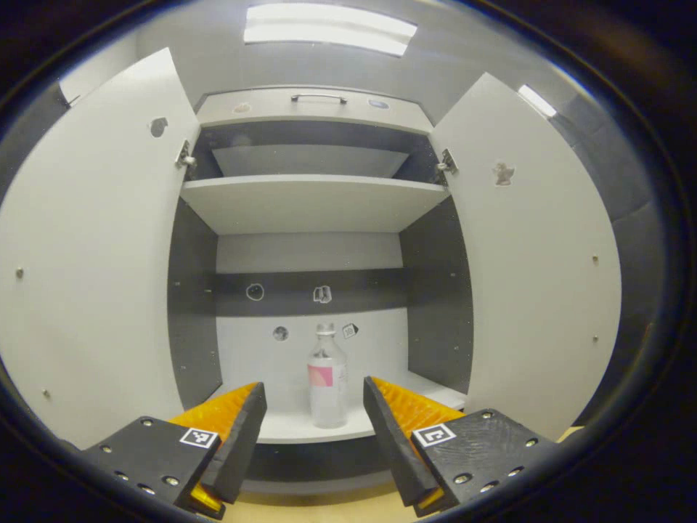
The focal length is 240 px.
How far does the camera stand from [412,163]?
1.720 ft

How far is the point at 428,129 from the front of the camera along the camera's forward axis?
1.431ft

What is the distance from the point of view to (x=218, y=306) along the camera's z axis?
0.48 meters

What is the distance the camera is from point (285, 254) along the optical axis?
0.56 metres

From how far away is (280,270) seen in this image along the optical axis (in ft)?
1.79

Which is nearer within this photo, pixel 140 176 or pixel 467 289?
pixel 140 176

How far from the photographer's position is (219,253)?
0.51m

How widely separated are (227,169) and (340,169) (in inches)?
11.82

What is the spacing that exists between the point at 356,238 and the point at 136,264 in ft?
1.71

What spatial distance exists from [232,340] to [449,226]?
0.56 metres

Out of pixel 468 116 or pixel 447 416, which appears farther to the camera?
pixel 468 116

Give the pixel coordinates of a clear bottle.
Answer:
[327, 378]

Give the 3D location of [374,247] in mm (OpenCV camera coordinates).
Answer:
(71, -44, 631)

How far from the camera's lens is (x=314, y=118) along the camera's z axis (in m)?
0.38

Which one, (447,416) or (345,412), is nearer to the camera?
(447,416)

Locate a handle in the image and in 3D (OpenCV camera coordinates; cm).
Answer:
(319, 98), at (-4.5, -42.0, 40.2)

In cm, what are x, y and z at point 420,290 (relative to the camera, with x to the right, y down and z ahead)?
(17.8, 7.8, 55.1)

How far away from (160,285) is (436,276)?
512 mm

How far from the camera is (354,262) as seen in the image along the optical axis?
604mm
